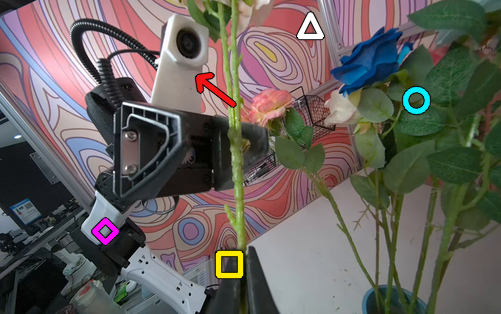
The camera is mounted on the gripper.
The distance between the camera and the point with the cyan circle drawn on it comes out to 18 cm.
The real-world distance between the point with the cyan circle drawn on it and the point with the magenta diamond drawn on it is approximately 50 cm.
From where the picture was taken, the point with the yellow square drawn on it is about 8 cm away.
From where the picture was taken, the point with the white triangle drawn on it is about 65 cm away.
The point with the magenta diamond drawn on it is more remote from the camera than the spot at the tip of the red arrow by 16 cm.
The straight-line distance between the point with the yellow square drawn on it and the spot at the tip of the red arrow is 16 cm.
